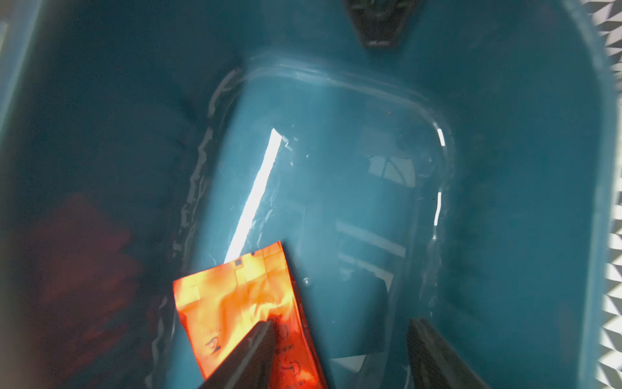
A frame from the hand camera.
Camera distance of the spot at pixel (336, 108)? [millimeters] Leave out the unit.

125

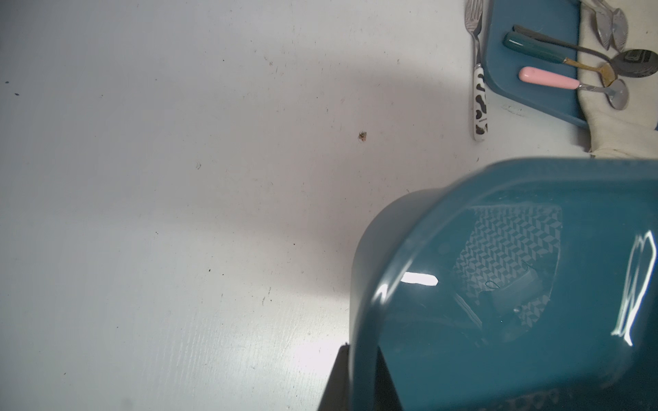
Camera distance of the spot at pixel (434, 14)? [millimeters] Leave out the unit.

280

